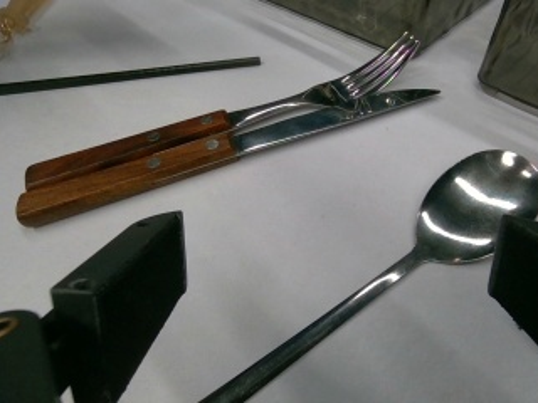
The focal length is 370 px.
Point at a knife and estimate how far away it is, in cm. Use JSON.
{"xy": [54, 202], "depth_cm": 15.5}
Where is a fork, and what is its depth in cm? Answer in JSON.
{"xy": [363, 81], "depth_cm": 19.3}
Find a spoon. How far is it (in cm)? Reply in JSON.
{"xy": [490, 188], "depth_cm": 13.2}
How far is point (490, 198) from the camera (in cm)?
13.1
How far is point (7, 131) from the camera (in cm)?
20.4
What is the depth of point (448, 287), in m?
0.128
